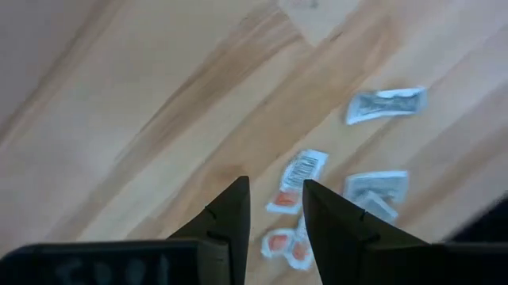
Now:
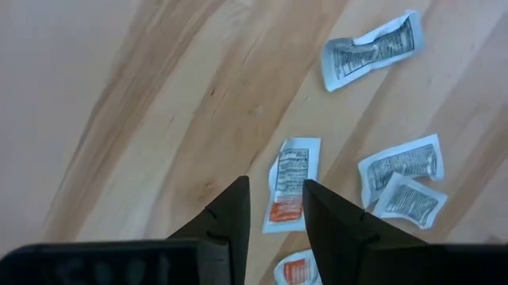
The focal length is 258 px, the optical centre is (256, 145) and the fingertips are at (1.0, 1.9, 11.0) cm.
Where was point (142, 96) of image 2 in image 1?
[210, 96]
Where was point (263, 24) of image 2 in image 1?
[317, 64]
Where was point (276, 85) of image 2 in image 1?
[311, 110]
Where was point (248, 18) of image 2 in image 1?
[308, 58]
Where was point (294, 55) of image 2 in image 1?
[331, 91]
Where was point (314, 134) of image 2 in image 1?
[325, 150]
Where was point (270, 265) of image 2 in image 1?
[260, 233]
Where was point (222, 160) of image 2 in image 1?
[254, 153]
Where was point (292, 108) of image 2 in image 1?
[317, 128]
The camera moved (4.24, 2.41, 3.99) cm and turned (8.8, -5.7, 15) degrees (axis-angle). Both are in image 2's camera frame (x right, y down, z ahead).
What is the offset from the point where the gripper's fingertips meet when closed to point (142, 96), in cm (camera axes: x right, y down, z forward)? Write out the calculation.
Same point in image 1: (210, 96)
Lens distortion: small
Without the rotation = (210, 96) rotated by (-8.8, 5.7, -15) degrees = (231, 146)
Shift in x = 231 - 142 = 89 px
Pixels from centre = 231 - 256 = -25 px
Depth = (focal length × move right - pixels from centre × move ahead) / shift = (258 × 4.24 - (-25) × 3.99) / 89 = (1093.92 - (-99.75)) / 89 = 1193.67 / 89 = 13.4 cm
Right of the camera = (x - centre x) × depth / focal length = (142 - 256) × 13.4 / 258 = -5.9 cm
Down from the camera = (y - centre y) × depth / focal length = (96 - 145) × 13.4 / 258 = -2.5 cm
From the fingertips = (right, down, depth) - fingertips = (-5.9, -2.5, 13.4) - (1.0, 1.9, 11.0) = (-6.9, -4.4, 2.4) cm
If I closed now, would that point be between the fingertips? no
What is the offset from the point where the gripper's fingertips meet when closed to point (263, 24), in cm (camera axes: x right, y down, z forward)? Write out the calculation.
Same point in image 1: (317, 64)
Lens distortion: small
Without the rotation = (317, 64) rotated by (-8.8, 5.7, -15) degrees = (324, 88)
Shift in y = 88 - 24 = 64 px
Pixels from centre = 88 - 145 = -57 px
Depth = (focal length × move down - pixels from centre × move ahead) / shift = (258 × 2.41 - (-57) × 3.99) / 64 = (621.78 - (-227.43)) / 64 = 849.21 / 64 = 13.3 cm
Right of the camera = (x - centre x) × depth / focal length = (263 - 256) × 13.3 / 258 = 0.4 cm
Down from the camera = (y - centre y) × depth / focal length = (24 - 145) × 13.3 / 258 = -6.2 cm
From the fingertips = (right, down, depth) - fingertips = (0.4, -6.2, 13.3) - (1.0, 1.9, 11.0) = (-0.6, -8.1, 2.3) cm
If I closed now, would that point be between the fingertips? no
